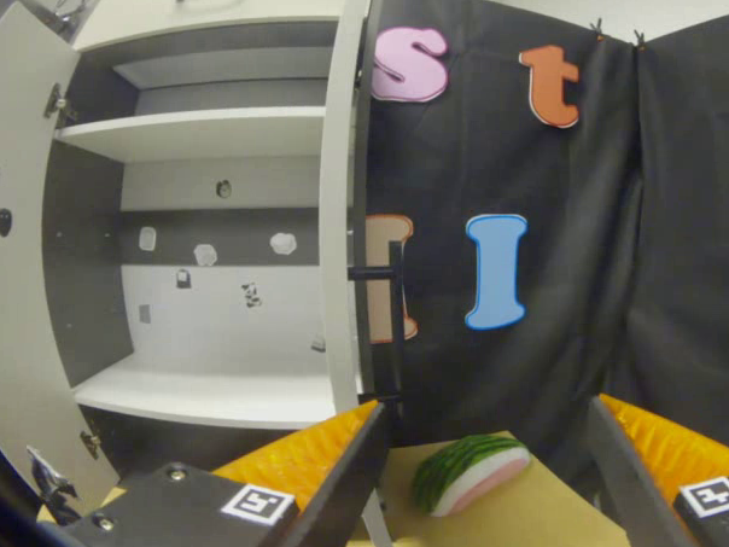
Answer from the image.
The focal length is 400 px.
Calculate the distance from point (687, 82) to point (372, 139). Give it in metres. Close to 0.748 m.
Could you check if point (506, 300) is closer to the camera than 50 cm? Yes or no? No.
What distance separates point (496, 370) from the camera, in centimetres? Roughly 75.3 cm from the viewpoint.
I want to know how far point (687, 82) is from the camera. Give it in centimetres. Roughly 54.3 cm.
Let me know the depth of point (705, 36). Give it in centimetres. Close to 46.3 cm.
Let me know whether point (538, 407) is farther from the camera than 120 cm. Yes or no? No.
